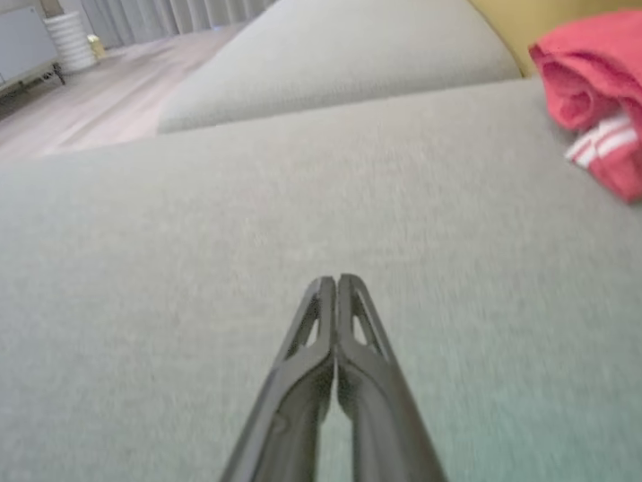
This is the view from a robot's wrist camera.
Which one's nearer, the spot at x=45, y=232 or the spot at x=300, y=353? The spot at x=300, y=353
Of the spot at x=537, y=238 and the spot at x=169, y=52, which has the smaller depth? The spot at x=537, y=238
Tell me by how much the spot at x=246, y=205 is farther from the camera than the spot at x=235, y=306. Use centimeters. 7.2cm
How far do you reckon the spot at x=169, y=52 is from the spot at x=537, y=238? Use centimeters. 346.0cm
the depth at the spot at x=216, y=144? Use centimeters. 40.2cm
